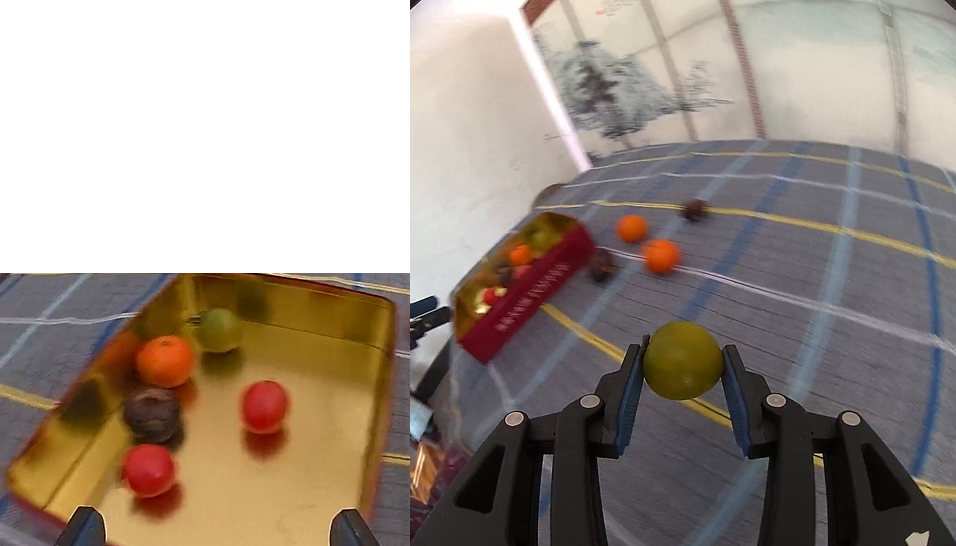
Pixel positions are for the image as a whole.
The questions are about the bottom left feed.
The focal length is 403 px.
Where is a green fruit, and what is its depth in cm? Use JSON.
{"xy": [218, 329], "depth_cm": 29.6}
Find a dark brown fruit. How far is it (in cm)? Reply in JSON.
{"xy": [153, 412], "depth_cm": 24.8}
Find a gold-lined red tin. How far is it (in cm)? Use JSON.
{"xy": [352, 331], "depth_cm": 30.8}
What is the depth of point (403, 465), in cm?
23.1
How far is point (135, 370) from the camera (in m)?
0.29
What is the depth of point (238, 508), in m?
0.22
